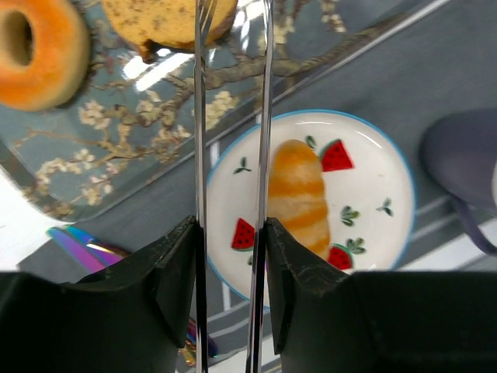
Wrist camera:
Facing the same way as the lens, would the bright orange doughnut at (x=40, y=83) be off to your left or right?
Left.
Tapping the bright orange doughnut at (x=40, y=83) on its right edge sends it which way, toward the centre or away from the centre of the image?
Away from the centre.
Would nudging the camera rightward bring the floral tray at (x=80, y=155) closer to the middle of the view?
No.
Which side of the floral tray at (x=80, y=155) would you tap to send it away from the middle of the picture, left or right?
Right.
